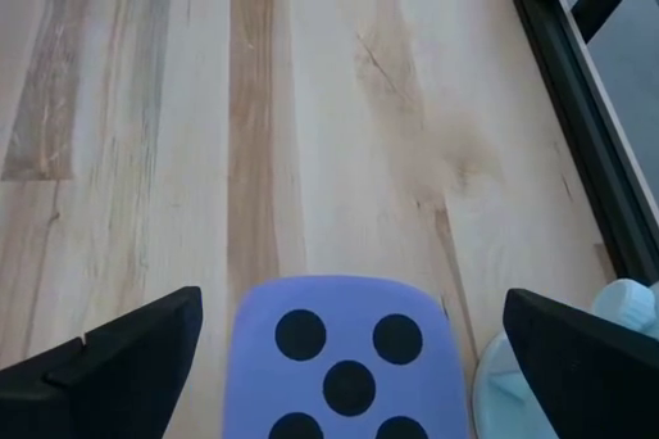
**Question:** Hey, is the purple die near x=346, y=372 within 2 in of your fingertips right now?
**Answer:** Yes.

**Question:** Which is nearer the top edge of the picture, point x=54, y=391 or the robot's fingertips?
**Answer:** The robot's fingertips.

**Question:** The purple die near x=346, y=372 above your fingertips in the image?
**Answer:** No.

